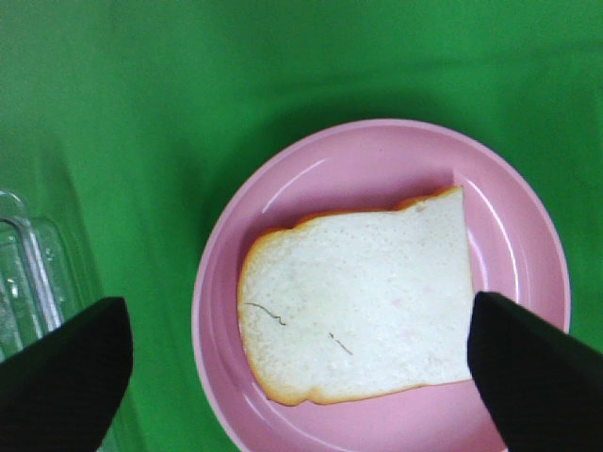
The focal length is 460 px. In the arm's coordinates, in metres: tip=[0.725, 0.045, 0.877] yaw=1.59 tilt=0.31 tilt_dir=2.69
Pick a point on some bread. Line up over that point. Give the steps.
Bread: pixel (356, 298)
Spot straight below the gripper: (260, 243)
Gap right in the picture ≈ 0.051 m
Gap up in the picture ≈ -0.030 m
Picture right, in the arm's axes = (cos(yaw), sin(yaw)) = (cos(1.59), sin(1.59)) = (-0.019, 1.000)
Picture up, in the arm's axes = (-sin(yaw), cos(yaw)) = (-1.000, -0.019)
Move = gap right * picture right + gap up * picture up = 0.051 * (-0.019, 1.000) + (-0.030) * (-1.000, -0.019) = (0.029, 0.052) m
New position = tip + move = (0.725, 0.045) + (0.029, 0.052) = (0.754, 0.097) m
Length of the move = sqrt(0.029^2 + 0.052^2) = 0.060 m
Already lined up (within 0.02 m)? 0.060 >= 0.02, so no
